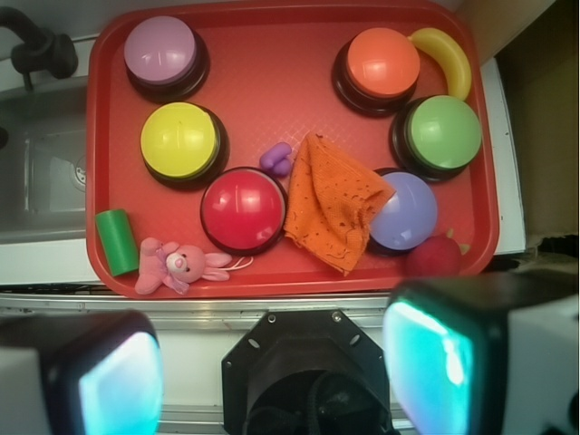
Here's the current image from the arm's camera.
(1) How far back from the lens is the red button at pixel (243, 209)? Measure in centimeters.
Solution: Around 26.5 centimeters
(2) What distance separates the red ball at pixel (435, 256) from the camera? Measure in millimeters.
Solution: Around 249 millimeters
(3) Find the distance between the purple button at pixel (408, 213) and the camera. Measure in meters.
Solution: Around 0.261 meters
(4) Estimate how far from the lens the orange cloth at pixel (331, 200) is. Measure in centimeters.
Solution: Around 25.7 centimeters
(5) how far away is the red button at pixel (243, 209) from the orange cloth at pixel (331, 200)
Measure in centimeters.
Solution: Around 7.7 centimeters
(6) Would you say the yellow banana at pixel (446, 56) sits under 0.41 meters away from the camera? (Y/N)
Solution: Y
